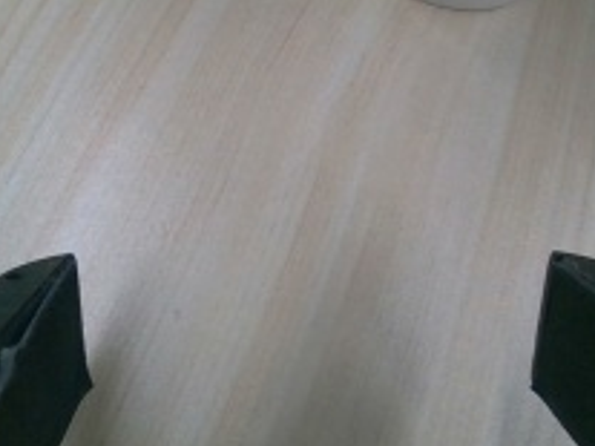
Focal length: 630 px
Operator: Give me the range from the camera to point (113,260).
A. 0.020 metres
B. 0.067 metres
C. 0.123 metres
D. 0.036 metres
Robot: C
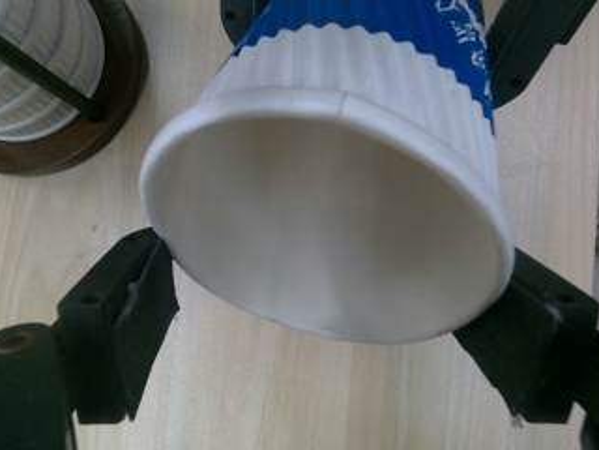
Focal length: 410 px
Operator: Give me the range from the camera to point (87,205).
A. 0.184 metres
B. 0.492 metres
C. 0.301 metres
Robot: A
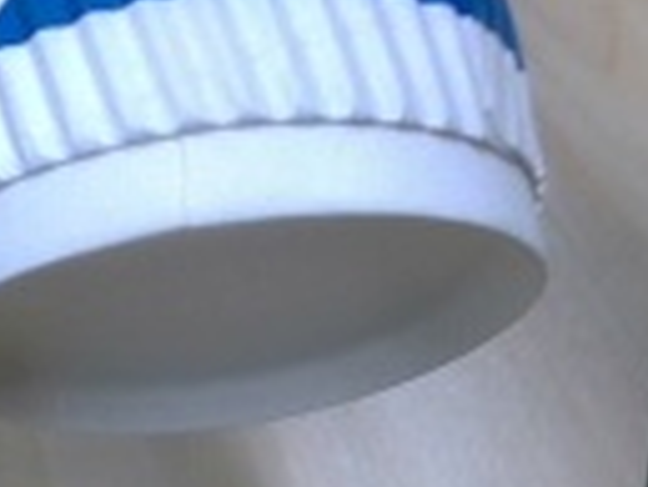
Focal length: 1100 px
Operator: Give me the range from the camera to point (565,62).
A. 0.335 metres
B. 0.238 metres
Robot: B
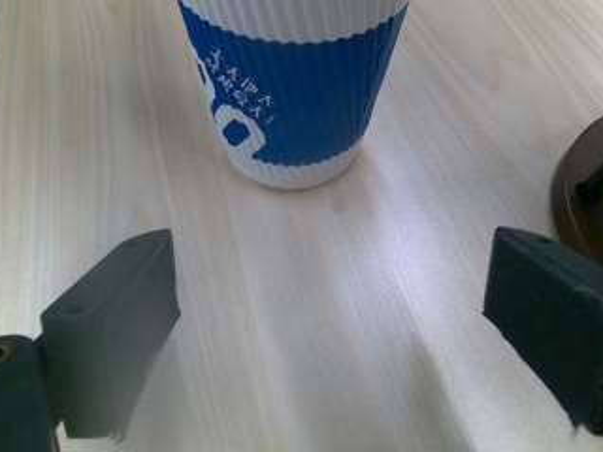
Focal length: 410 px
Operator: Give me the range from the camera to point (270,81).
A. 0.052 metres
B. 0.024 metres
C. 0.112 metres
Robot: C
